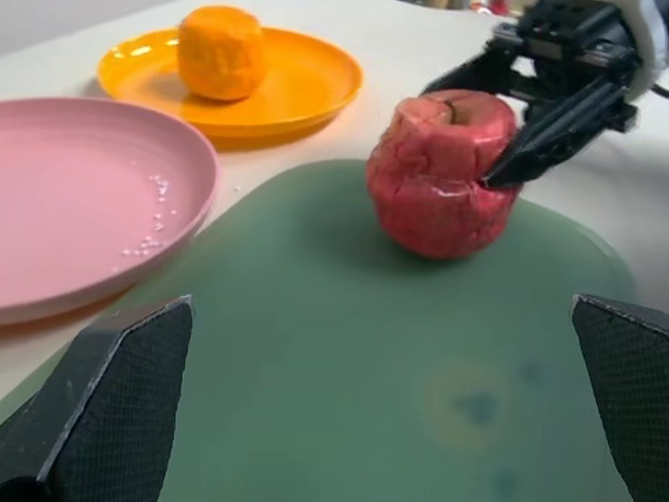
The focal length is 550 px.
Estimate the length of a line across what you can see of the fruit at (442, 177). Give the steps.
True size ≈ 7.8 cm
Endpoints: (438, 93), (446, 257)
Size in the image = √((446 - 438)² + (257 - 93)²) = 164 px
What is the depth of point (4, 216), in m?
0.275
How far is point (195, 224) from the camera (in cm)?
25.3
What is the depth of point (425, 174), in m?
0.238
